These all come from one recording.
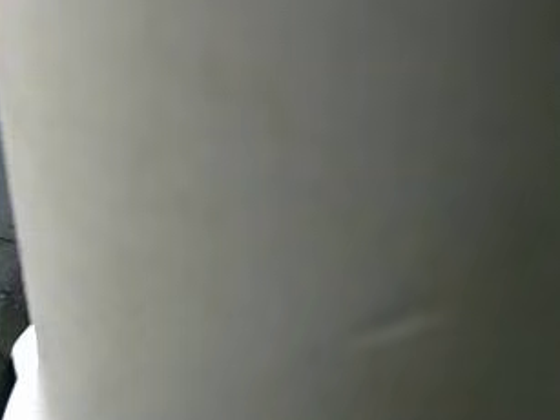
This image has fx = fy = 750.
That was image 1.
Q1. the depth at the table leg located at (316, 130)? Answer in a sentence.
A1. The depth of the table leg located at (316, 130) is 1.7 inches.

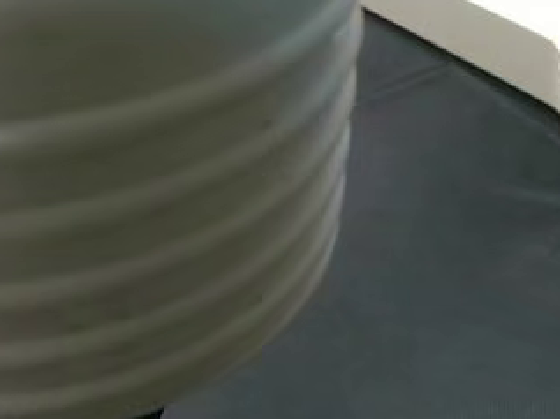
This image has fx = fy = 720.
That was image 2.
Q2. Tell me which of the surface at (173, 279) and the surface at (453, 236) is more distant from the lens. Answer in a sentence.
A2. Depth comparison of the surface at (173, 279) and the surface at (453, 236): the farther is the surface at (453, 236).

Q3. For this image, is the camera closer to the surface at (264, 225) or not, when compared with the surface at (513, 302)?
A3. yes

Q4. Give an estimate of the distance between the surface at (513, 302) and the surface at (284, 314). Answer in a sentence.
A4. The surface at (284, 314) lies at a distance from the surface at (513, 302) of about 6.7 inches.

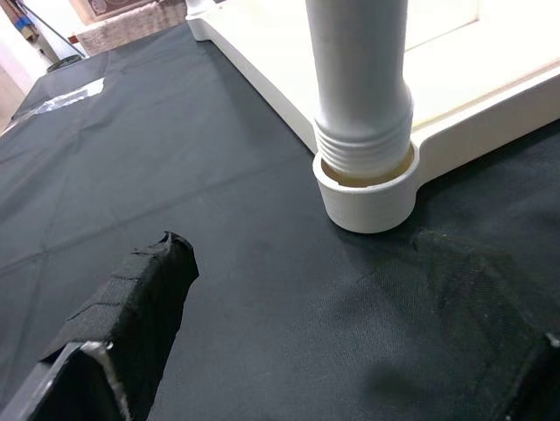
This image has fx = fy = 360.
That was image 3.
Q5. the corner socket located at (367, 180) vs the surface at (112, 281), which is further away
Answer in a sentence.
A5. For the corner socket located at (367, 180) versus the surface at (112, 281), the deeper object is the corner socket located at (367, 180).

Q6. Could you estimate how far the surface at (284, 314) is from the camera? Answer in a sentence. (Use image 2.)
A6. The estimated depth of the surface at (284, 314) from the camera is 2.9 inches.

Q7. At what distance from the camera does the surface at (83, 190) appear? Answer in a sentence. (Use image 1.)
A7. The camera is separated from the surface at (83, 190) by 1.9 inches.

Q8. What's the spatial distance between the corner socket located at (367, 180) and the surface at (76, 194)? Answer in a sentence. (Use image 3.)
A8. The surface at (76, 194) lies at a distance from the corner socket located at (367, 180) of about 10.9 inches.

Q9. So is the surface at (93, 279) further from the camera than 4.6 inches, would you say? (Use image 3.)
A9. yes

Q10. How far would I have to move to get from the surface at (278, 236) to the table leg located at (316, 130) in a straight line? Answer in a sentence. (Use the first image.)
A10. The surface at (278, 236) and the table leg located at (316, 130) are 0.3 inches apart.

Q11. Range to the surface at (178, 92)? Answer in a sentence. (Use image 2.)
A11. The surface at (178, 92) is at a depth of 2.2 inches.

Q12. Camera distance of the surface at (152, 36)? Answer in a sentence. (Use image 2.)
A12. Judging by eye, the surface at (152, 36) is 2.1 inches from the camera.

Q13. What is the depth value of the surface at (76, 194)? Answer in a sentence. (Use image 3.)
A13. The estimated depth of the surface at (76, 194) from the camera is 12.7 inches.

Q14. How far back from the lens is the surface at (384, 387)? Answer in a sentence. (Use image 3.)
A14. From the lens, the surface at (384, 387) is about 5.6 inches away.

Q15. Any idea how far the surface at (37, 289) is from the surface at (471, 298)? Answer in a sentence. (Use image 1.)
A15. Between the surface at (37, 289) and the surface at (471, 298), the distance is 1.3 inches.

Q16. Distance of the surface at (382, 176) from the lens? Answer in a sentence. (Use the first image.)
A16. The range from the camera to the surface at (382, 176) is 1.7 inches.

